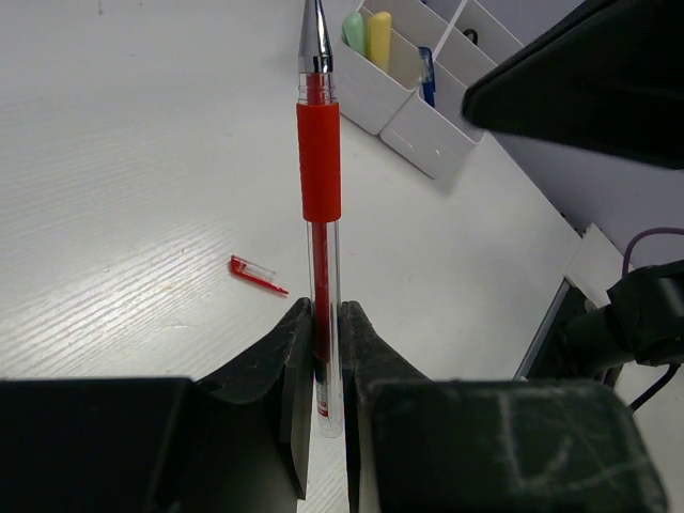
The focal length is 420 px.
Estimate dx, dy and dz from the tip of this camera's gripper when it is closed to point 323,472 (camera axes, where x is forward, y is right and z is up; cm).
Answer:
(12.5, -0.9, -12.3)

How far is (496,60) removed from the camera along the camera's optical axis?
51.7 centimetres

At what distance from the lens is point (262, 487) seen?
0.227ft

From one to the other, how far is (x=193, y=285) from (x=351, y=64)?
0.283m

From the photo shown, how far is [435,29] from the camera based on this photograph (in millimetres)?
469

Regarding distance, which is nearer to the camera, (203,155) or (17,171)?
(17,171)

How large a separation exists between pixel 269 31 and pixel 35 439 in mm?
541

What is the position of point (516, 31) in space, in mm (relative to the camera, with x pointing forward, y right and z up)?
(630, 261, 351)

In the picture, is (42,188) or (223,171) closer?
(42,188)

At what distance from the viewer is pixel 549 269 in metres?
0.550

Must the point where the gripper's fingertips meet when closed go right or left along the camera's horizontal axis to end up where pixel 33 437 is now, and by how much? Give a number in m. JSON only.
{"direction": "left", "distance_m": 0.018}

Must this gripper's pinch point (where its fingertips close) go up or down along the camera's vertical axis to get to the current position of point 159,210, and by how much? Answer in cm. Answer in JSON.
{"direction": "up", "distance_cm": 5.5}

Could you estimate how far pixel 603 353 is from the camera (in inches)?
17.01

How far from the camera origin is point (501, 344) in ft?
1.403

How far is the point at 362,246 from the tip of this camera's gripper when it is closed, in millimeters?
247

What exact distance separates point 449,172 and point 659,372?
40.2cm

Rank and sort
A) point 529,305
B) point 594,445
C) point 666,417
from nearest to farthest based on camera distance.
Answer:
point 594,445 → point 529,305 → point 666,417

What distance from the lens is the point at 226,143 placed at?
36.8 centimetres

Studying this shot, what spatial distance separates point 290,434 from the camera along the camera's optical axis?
3.34 inches

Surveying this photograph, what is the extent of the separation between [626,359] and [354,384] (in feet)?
1.499

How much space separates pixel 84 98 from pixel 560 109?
1.086 ft

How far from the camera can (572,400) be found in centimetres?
3.3

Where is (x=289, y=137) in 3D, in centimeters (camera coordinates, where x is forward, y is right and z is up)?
(41.3, -5.5, 12.4)

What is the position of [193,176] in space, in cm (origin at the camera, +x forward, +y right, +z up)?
(33.5, -12.1, 6.9)

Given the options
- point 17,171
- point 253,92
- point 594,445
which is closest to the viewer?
point 594,445

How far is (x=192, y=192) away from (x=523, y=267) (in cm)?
39.5
